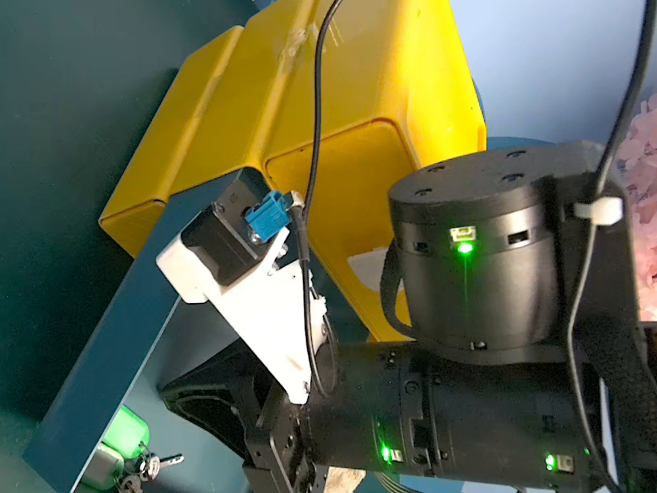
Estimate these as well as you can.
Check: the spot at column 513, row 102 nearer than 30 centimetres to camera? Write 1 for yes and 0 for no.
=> 0
